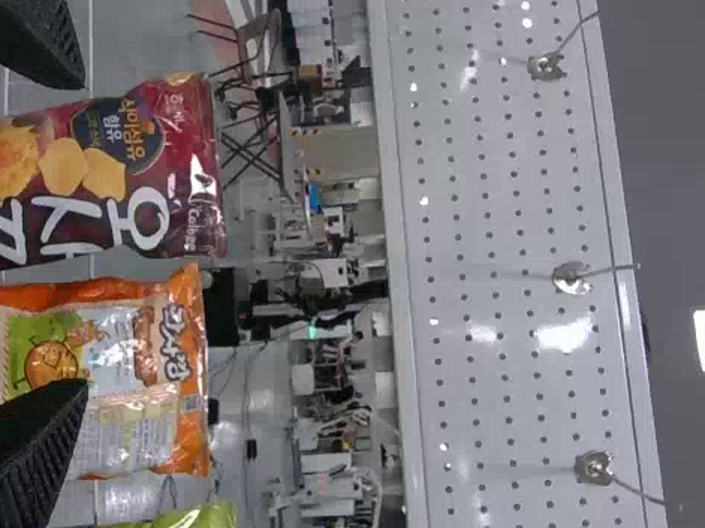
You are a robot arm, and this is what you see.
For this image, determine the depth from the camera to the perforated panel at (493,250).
Depth: 47.9 centimetres.
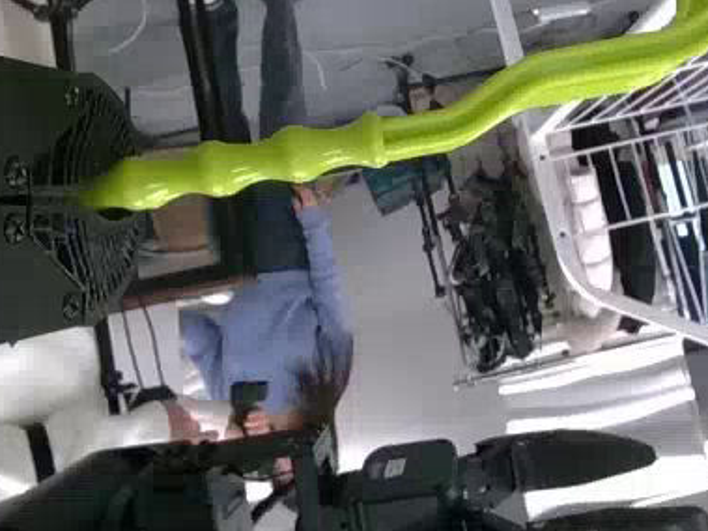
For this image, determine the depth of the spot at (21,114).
Depth: 15.4 centimetres.
